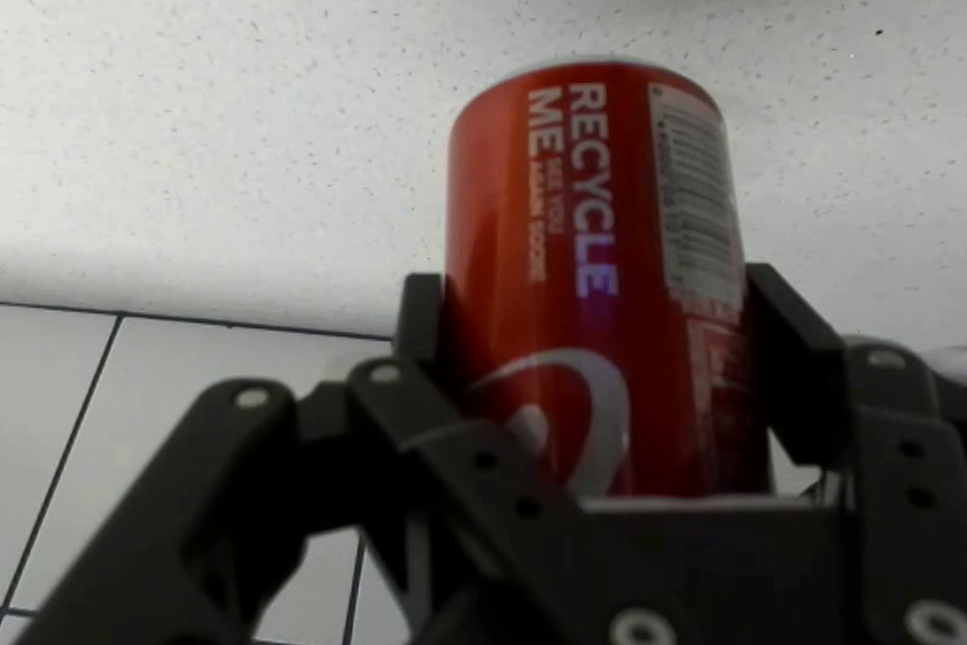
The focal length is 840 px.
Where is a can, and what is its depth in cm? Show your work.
Pixel: (586, 255)
Endpoints: (445, 297), (743, 270)
Size in pixels = sqrt((743 - 445)^2 + (297 - 270)^2) = 299 px
Physical size: about 5.2 cm
Depth = focal length * physical size / size in pixels = 840 * 5.2 / 299 = 14.6 cm
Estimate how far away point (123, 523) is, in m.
0.093
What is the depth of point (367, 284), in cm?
54.7
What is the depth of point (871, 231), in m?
0.443
